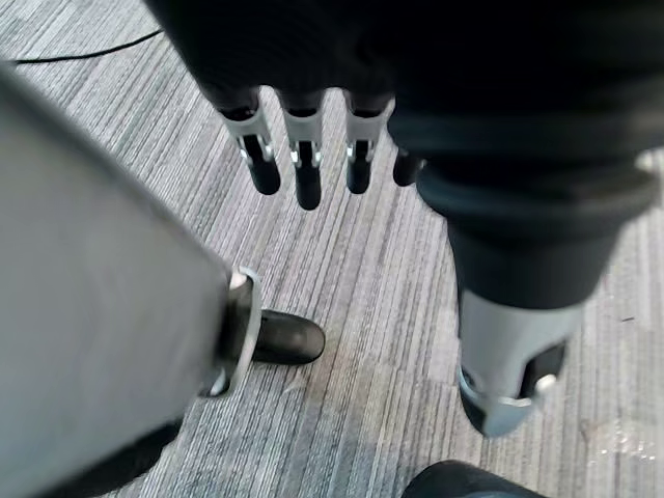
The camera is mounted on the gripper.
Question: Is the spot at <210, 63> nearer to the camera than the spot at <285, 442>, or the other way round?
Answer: the spot at <210, 63>

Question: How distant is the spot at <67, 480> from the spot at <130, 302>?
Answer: 54 millimetres

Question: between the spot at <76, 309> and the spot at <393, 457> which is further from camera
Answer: the spot at <393, 457>

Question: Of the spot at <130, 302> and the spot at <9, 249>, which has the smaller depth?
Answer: the spot at <9, 249>

